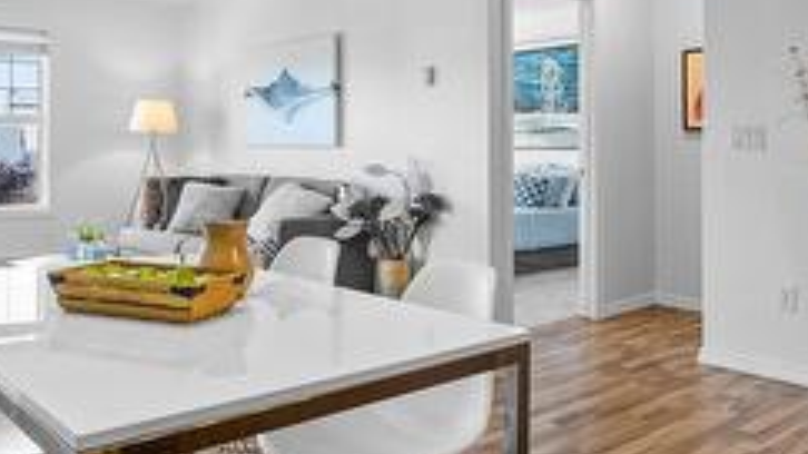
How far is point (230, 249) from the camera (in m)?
1.87
